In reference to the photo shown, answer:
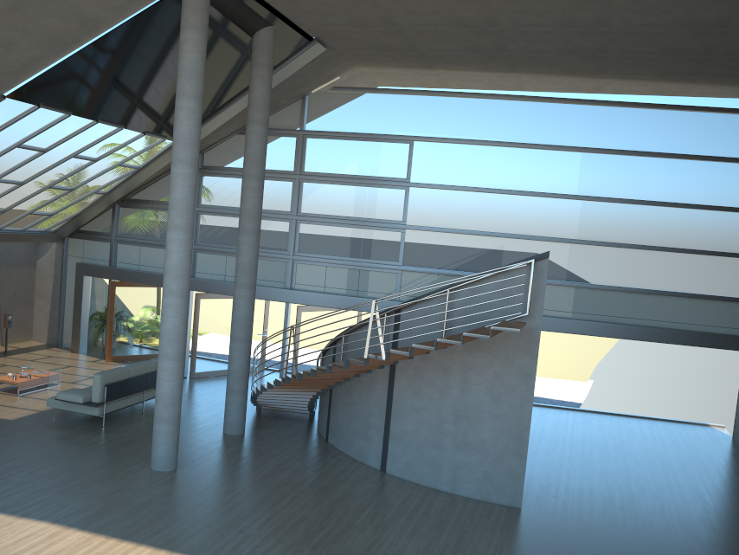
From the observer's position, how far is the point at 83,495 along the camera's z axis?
381 inches

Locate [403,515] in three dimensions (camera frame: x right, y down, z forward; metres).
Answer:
(0.45, 3.15, 10.12)

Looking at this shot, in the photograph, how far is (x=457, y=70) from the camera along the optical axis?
1589 cm

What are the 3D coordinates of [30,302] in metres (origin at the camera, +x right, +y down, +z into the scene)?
(-8.98, 0.66, 20.01)

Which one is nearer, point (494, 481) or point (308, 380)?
point (494, 481)

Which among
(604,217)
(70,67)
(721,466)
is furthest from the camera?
(604,217)

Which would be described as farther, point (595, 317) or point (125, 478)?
point (595, 317)

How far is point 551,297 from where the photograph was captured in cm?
1604

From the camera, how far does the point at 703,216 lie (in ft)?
51.3

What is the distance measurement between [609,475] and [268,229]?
8.75 meters

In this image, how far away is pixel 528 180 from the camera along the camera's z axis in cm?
1599

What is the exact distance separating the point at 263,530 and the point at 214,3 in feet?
24.5

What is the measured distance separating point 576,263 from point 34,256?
1372cm

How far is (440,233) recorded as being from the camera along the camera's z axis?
16.3 m

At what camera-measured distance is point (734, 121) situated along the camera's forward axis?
1554 centimetres

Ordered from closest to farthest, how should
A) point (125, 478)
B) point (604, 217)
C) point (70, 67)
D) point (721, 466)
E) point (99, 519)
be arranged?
point (99, 519) → point (125, 478) → point (70, 67) → point (721, 466) → point (604, 217)

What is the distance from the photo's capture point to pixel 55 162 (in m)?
14.6

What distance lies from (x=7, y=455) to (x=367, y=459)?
5.38 m

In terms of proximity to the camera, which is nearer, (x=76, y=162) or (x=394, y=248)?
(x=76, y=162)

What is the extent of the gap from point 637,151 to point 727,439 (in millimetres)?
6367

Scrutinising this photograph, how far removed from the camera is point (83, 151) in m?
14.7

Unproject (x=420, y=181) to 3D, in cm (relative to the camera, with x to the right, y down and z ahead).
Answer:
(108, -202, 1629)

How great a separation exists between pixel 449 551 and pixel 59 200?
39.6ft
